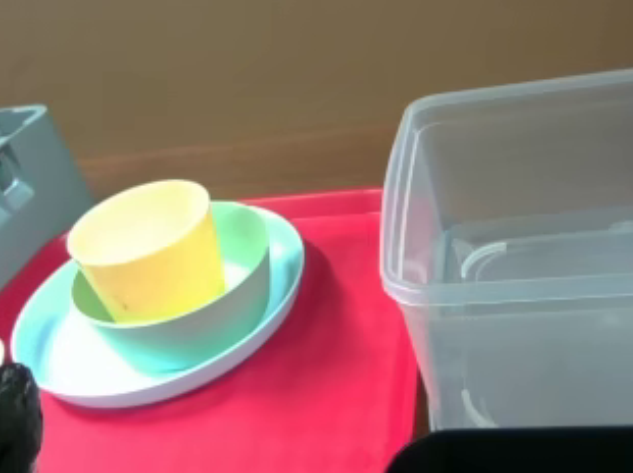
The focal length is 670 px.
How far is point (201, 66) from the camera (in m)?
0.640
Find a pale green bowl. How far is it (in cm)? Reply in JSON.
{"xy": [170, 343], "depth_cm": 34.8}
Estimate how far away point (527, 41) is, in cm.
58.9
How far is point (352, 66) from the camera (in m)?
0.620
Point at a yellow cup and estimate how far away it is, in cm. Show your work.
Position in the image: (143, 239)
Edge pixels: (81, 270), (214, 236)
Span in pixels = √((214 - 81)² + (270 - 236)²) = 137 px
Actual span ≈ 6.7 cm
Depth = focal length × actual span / span in pixels = 670 × 6.7 / 137 = 32.8 cm
